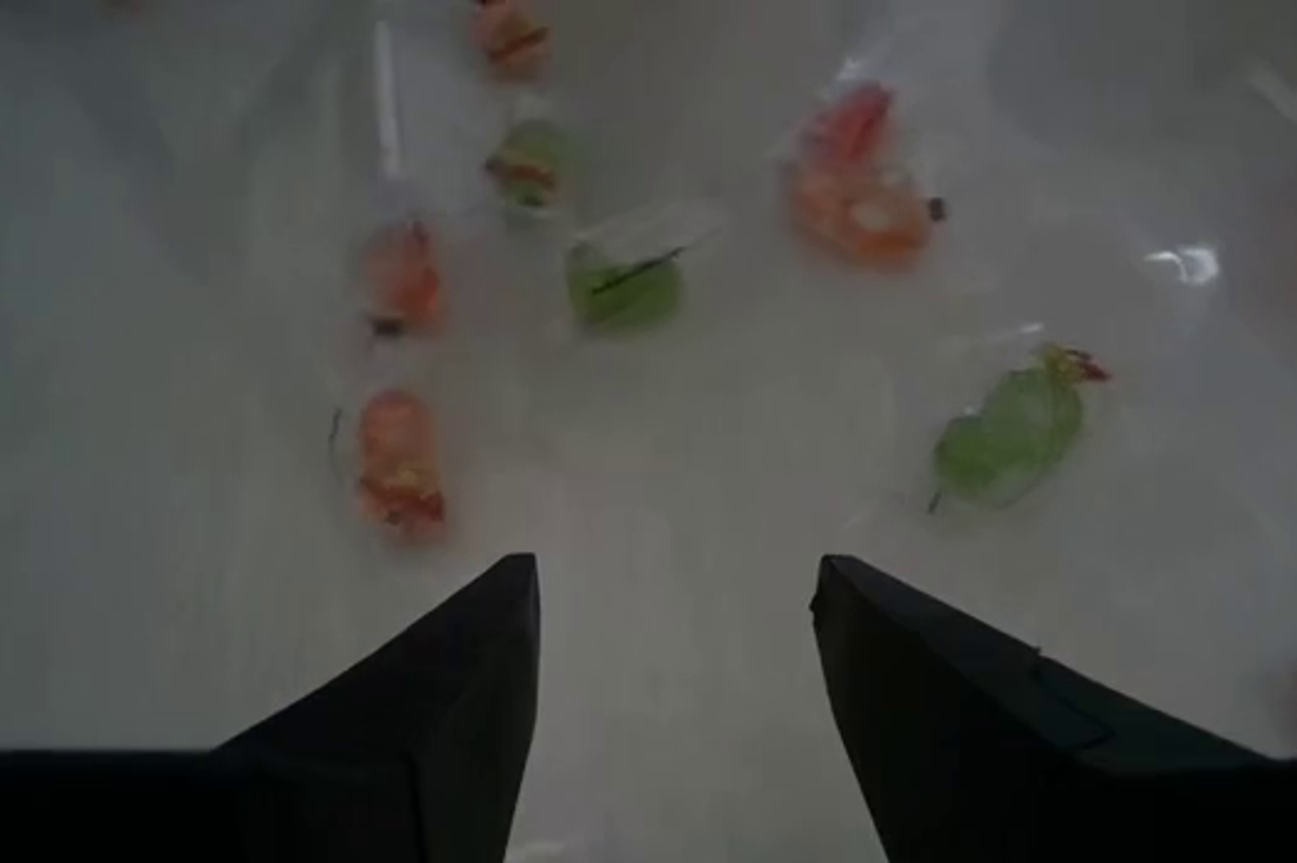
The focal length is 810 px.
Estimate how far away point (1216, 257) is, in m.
0.260
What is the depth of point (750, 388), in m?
0.243
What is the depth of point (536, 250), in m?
0.282
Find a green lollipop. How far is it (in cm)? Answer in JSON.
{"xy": [1007, 442], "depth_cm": 21.8}
